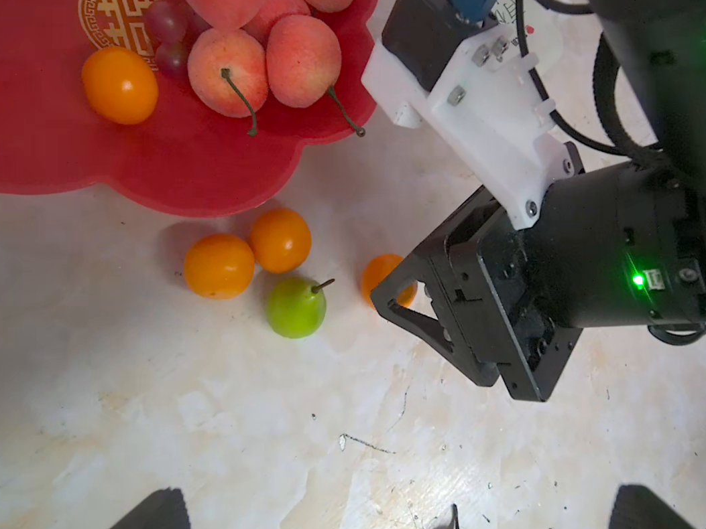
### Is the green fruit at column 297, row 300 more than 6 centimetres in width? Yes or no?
No.

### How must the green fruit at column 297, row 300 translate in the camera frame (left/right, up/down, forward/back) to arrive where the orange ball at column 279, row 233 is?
Left 1.0 centimetres, up 3.2 centimetres and forward 0.5 centimetres.

